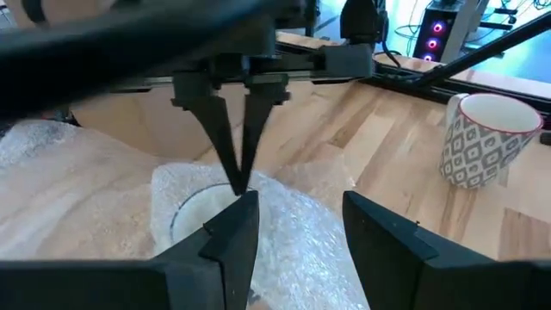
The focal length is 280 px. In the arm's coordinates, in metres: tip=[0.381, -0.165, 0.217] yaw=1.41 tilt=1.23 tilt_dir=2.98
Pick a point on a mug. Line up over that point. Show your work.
Mug: pixel (494, 123)
Where the gripper would land: below the image
Error right in the image ~ 0.238 m
Error up in the image ~ 0.196 m
Image right, in the arm's axes = (cos(yaw), sin(yaw)) = (cos(1.41), sin(1.41)) = (0.160, 0.987)
Image up, in the arm's axes = (-sin(yaw), cos(yaw)) = (-0.987, 0.160)
Move = error right * image right + error up * image up = 0.238 * (0.160, 0.987) + 0.196 * (-0.987, 0.160) = (-0.155, 0.266) m
Goal = tip + move = (0.381, -0.165) + (-0.155, 0.266) = (0.226, 0.101) m
Distance to move = sqrt((-0.155)**2 + 0.266**2) = 0.308 m
Already lined up (within 0.02 m)? 0.308 >= 0.02, so no
